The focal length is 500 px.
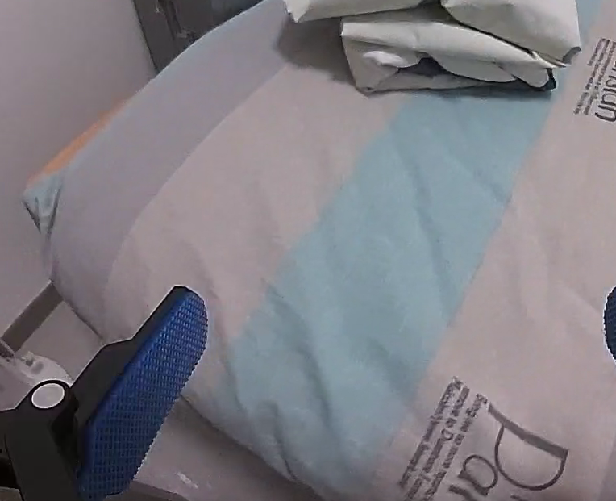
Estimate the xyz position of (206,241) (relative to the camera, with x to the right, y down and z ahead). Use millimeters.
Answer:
(-98, -6, 469)

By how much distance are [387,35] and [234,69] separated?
214mm

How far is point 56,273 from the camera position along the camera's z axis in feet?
1.83

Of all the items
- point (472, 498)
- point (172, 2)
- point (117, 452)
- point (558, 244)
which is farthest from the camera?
point (172, 2)

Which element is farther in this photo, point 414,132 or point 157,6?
point 157,6

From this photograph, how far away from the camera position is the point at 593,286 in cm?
39.2

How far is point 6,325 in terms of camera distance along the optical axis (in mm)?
1054

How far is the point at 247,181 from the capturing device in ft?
1.63

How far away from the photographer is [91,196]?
53.6 cm

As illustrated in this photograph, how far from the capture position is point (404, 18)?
1.583 feet

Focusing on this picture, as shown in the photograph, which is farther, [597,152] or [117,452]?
[597,152]

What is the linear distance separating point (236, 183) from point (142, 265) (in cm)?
12.7

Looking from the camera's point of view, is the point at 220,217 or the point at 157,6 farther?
the point at 157,6

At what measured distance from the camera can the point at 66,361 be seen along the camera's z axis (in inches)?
41.76

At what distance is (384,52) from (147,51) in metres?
0.72

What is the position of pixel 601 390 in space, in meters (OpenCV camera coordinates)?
(0.227, 0.126, 0.340)

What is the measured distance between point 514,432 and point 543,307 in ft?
0.38

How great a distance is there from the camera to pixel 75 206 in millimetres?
542

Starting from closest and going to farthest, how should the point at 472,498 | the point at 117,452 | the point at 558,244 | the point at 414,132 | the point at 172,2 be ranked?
1. the point at 117,452
2. the point at 472,498
3. the point at 558,244
4. the point at 414,132
5. the point at 172,2

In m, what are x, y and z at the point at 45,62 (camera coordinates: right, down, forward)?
(-0.549, -0.338, 0.846)

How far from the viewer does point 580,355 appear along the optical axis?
359 mm

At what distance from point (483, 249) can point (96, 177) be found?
436 millimetres

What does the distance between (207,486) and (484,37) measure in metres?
0.89
